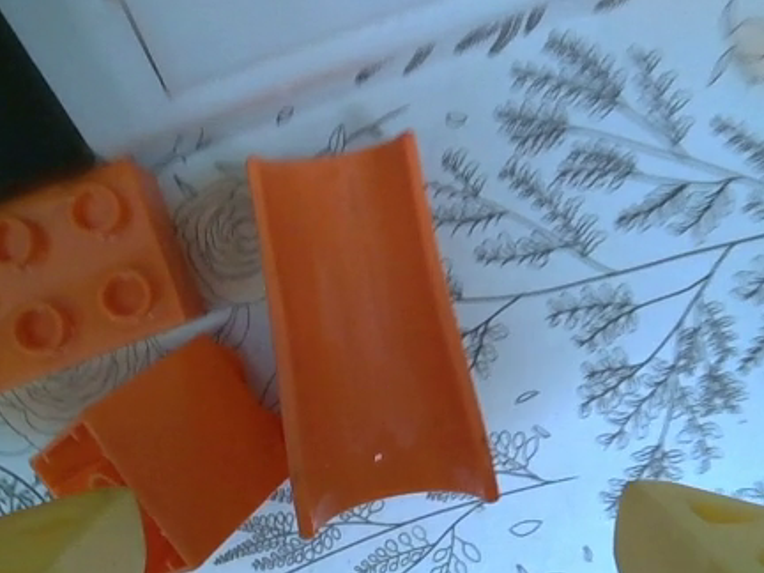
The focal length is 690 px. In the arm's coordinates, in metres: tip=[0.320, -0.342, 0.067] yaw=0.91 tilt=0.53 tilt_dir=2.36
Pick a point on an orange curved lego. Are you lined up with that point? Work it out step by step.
Orange curved lego: at (382, 421)
Going straight down, the gripper lands at: (371, 482)
Offset right in the image: about 0.003 m
Offset up in the image: about 0.010 m
Image right, in the arm's axes = (cos(yaw), sin(yaw)) = (cos(0.91), sin(0.91)) = (0.614, 0.790)
Image up, in the arm's axes = (-sin(yaw), cos(yaw)) = (-0.790, 0.614)
Move = offset right * image right + offset up * image up = 0.003 * (0.614, 0.790) + 0.010 * (-0.790, 0.614) = (-0.006, 0.009) m
New position = tip + move = (0.320, -0.342) + (-0.006, 0.009) = (0.314, -0.333) m
Distance to move = sqrt((-0.006)^2 + 0.009^2) = 0.011 m
Lined up (within 0.02 m)? 0.011 < 0.02, so yes
